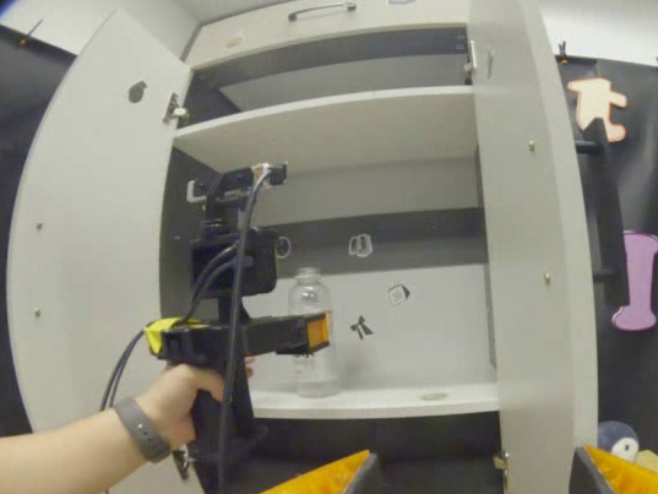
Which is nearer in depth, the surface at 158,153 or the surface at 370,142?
The surface at 158,153
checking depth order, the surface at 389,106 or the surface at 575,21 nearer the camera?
The surface at 389,106
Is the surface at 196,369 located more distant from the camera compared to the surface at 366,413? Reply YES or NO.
NO
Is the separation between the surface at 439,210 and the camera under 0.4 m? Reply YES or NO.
NO
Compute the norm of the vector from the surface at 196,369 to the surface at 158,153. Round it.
0.40 m
